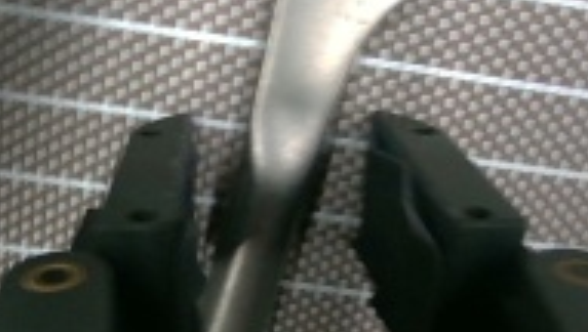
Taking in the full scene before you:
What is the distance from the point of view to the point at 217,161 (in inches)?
4.23

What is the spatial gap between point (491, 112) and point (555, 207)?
0.021 meters

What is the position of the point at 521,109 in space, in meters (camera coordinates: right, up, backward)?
(0.036, 0.009, -0.110)

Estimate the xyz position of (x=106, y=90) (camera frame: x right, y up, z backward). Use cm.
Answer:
(-3.0, 1.2, -10.5)

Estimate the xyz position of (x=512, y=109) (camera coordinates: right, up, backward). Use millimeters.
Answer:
(34, 9, -110)

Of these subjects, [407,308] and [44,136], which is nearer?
[407,308]

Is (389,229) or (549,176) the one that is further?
(549,176)

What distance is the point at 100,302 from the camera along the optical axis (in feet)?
0.215

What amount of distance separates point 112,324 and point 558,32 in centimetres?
8.1

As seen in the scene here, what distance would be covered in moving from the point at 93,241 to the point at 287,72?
0.044 meters

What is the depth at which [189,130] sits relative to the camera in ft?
0.344

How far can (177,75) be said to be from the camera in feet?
0.345

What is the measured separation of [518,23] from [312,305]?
0.058 meters

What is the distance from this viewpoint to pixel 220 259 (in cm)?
10.2

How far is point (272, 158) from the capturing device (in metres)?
0.107

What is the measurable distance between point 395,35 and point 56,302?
0.216 feet

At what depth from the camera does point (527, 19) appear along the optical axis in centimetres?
10.6

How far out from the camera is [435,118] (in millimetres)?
110

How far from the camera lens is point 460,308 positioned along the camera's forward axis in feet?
0.261

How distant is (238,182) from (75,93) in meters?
0.030
